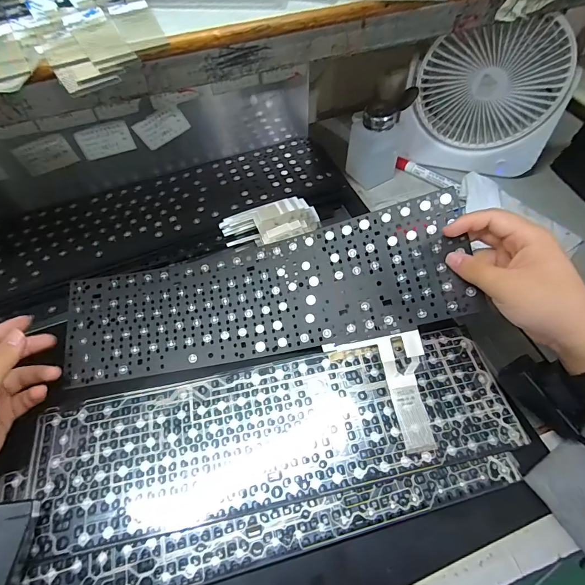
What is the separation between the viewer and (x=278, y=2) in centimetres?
27.1

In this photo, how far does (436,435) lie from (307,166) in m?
0.36

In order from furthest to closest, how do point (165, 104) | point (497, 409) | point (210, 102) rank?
point (210, 102), point (165, 104), point (497, 409)

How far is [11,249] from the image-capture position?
44.6 cm

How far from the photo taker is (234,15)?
0.26 meters

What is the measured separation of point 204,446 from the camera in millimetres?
330

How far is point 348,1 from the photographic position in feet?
0.89

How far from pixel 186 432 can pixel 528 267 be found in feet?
1.07

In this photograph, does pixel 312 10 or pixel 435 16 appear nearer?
pixel 312 10

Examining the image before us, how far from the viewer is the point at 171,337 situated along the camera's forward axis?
39.4 centimetres

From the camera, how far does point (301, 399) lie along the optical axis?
349 millimetres

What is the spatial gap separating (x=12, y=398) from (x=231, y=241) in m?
0.27

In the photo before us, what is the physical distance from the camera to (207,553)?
0.29 metres

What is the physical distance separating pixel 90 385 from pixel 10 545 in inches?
5.42

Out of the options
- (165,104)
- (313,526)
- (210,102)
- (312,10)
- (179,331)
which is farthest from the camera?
(210,102)

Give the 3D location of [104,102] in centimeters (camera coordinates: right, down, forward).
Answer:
(-13.8, -14.0, 26.9)

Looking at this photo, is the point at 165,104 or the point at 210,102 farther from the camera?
the point at 210,102

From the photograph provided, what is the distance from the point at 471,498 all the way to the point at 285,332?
0.710 ft

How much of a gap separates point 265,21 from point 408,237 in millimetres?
218

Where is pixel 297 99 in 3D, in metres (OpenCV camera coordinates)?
(0.007, -0.262, 0.499)

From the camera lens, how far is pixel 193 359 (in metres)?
0.38

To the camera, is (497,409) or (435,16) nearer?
(435,16)

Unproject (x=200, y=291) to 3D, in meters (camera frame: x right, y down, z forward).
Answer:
(-0.103, -0.001, 0.412)
